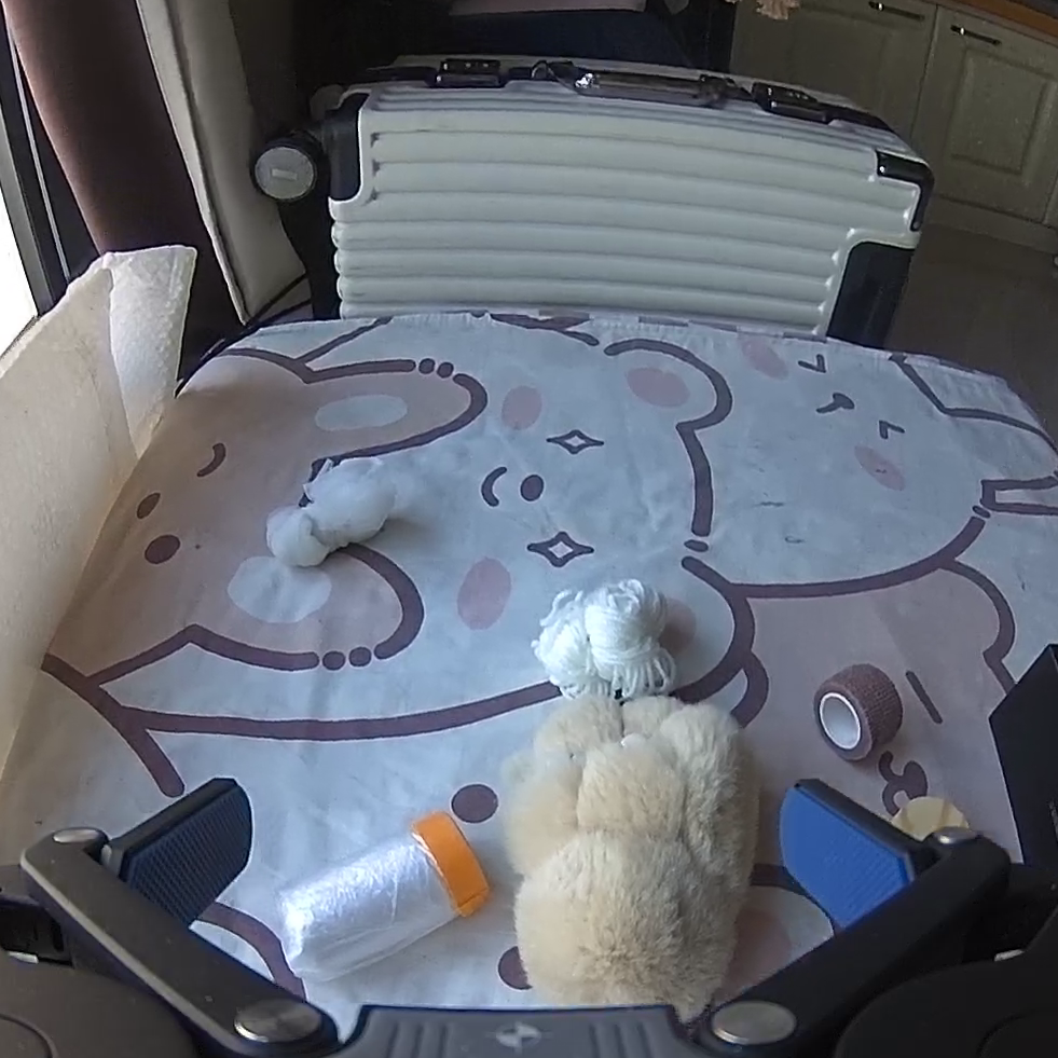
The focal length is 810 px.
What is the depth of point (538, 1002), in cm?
31.2
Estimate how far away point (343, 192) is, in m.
0.55
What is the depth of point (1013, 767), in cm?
36.6
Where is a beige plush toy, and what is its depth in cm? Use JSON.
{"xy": [643, 848], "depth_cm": 27.8}
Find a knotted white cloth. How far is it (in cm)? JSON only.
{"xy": [339, 524], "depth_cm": 44.9}
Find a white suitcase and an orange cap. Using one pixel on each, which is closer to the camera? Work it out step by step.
White suitcase: pixel (616, 211), depth ≈ 56.6 cm
Orange cap: pixel (452, 864), depth ≈ 31.0 cm
Comparison: 31.0 < 56.6
Closer to the camera: orange cap
